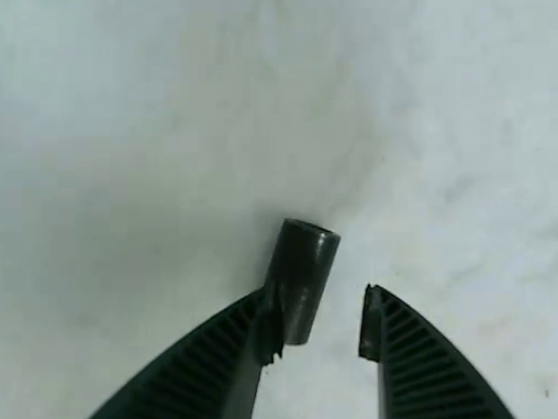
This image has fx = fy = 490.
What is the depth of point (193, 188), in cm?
15.4
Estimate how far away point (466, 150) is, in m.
0.159
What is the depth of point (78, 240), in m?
0.153
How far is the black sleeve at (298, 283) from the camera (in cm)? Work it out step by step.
True span ≈ 1.7 cm
Edge pixels: (268, 273), (323, 292)
Span in the image = √((323 − 268)² + (292 − 273)²) = 58 px
Depth = focal length × true span / span in the image = 490 × 1.7 / 58 = 14.4 cm
